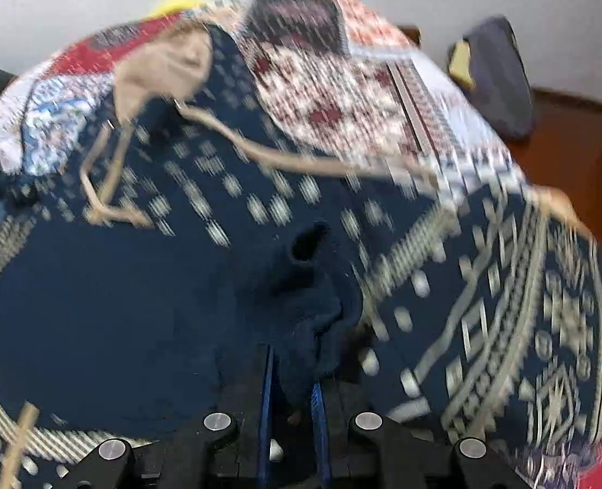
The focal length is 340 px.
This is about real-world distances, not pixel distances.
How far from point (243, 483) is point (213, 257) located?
0.419 feet

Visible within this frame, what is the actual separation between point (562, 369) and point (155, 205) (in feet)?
0.816

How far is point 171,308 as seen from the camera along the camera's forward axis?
161 mm

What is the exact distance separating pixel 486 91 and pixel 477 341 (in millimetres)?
1166

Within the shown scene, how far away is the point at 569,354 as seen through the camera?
0.127 m

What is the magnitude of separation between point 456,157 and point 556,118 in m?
1.436

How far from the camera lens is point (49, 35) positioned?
0.898 m

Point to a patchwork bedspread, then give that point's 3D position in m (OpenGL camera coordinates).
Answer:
(340, 92), at (0.045, 0.169, -0.346)

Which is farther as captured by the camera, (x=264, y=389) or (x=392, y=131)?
(x=392, y=131)

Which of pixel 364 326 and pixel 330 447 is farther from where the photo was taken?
pixel 364 326

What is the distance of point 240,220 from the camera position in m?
0.184

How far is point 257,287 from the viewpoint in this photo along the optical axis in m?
0.157

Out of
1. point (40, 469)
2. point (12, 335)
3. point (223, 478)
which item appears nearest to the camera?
point (223, 478)

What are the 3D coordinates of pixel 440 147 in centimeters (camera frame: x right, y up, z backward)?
(12.2, 8.7, -27.0)

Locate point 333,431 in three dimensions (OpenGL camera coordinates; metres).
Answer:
(0.008, -0.046, -0.074)

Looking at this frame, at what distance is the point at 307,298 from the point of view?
15.2 cm

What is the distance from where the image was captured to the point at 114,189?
0.210m

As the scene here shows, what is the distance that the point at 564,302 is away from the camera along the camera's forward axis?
14.8 centimetres
